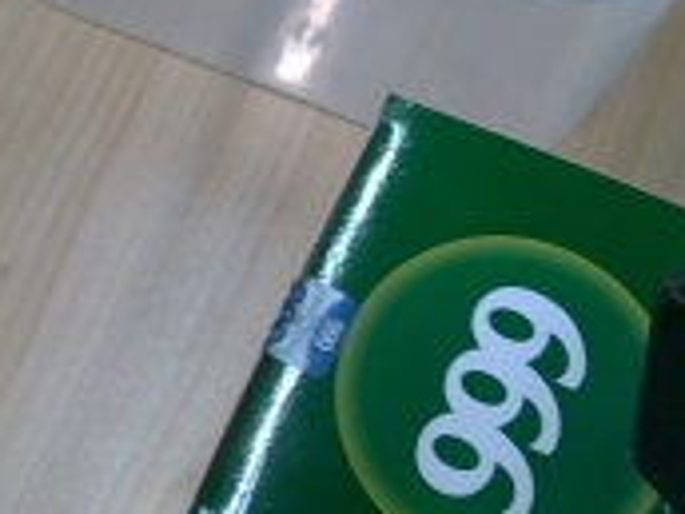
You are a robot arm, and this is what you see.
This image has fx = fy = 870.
Input: delta depth the spot at pixel <101, 213> vs the spot at pixel <619, 49>?
Output: 40 mm
Input: Between the box at <507, 484> and the spot at pixel <248, 448>, what's the distance?
Output: 41 mm
Input: Which one's further back, the spot at pixel <599, 157> or the spot at pixel <436, 161>?
Output: the spot at pixel <599, 157>
Input: Of the spot at pixel <248, 448> and the spot at pixel <312, 121>, which lies nearer to the camera?
Output: the spot at pixel <248, 448>
Input: Judging by depth only, is the box at <507, 484> nearer to the viewer than the spot at pixel <65, 165>? (Y/N)
Output: Y
Input: Can you measure the spot at pixel <619, 49> to the spot at pixel <65, 165>?
Output: 142 mm
